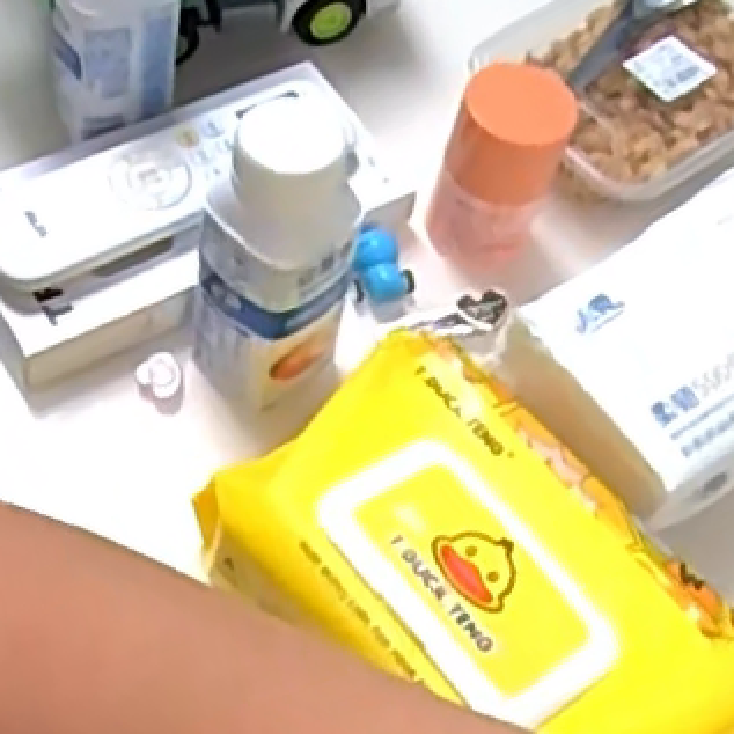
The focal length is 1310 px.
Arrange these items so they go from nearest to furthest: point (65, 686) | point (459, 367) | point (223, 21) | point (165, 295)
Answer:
point (65, 686) < point (459, 367) < point (165, 295) < point (223, 21)

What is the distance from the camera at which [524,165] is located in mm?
579

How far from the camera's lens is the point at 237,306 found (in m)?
0.494

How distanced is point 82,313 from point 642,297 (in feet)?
0.721

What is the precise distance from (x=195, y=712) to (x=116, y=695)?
0.019m

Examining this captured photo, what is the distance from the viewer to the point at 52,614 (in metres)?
0.297

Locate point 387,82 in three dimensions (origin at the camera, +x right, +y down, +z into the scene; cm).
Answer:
(1.1, -15.1, 68.6)

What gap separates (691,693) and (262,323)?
19.3 centimetres

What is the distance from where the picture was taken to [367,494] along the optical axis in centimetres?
44.3

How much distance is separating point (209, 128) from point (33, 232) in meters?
0.092

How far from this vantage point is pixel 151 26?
0.534 metres

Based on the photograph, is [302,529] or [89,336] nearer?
[302,529]

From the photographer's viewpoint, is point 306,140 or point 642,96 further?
point 642,96

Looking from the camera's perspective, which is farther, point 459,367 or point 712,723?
point 459,367

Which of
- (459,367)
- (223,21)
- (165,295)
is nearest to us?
(459,367)

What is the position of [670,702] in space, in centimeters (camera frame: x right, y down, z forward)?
(9.2, 10.2, 42.0)

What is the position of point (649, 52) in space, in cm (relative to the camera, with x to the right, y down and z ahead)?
(13.8, -15.4, 63.8)

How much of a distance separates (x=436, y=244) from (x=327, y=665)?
306 millimetres

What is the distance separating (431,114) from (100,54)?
0.221 metres

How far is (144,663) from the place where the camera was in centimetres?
30.3

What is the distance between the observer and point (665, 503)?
0.473 meters

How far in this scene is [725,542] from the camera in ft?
1.758

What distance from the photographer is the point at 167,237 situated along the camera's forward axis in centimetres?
53.7
